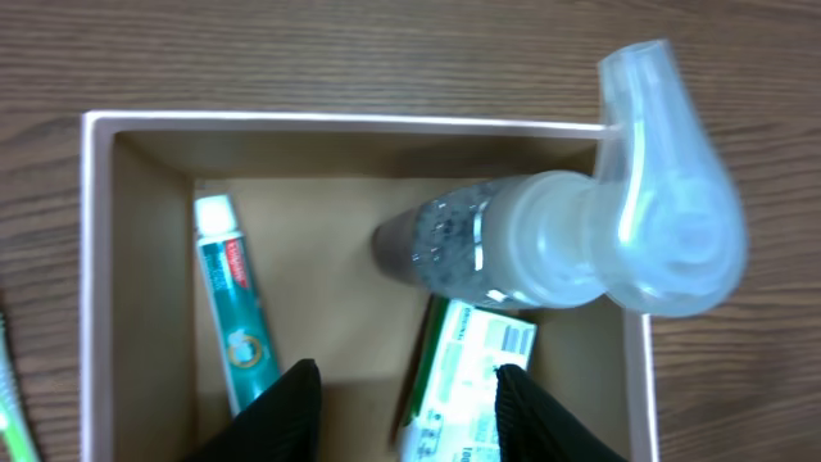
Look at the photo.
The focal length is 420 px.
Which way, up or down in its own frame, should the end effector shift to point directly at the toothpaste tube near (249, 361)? Down.
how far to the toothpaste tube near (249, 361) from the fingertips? 136 millimeters.
